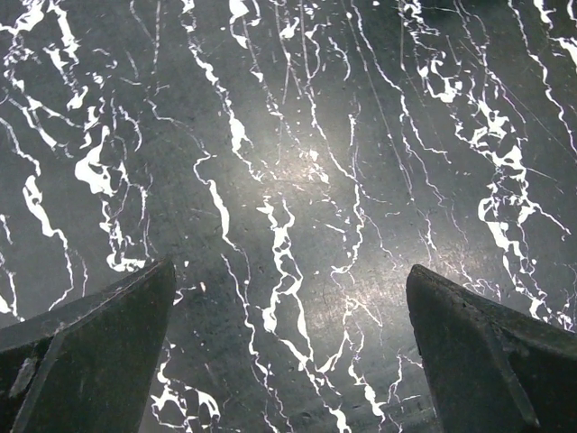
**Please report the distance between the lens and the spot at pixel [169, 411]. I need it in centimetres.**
Its depth is about 33.0 centimetres.

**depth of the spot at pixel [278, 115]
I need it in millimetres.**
Close to 338 millimetres.

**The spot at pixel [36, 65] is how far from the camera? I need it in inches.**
The depth is 12.9 inches.

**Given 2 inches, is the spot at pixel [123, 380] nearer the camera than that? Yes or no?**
No

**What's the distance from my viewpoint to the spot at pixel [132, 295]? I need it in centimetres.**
I'd say 10.6 centimetres.

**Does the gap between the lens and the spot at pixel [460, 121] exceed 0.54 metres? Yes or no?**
No

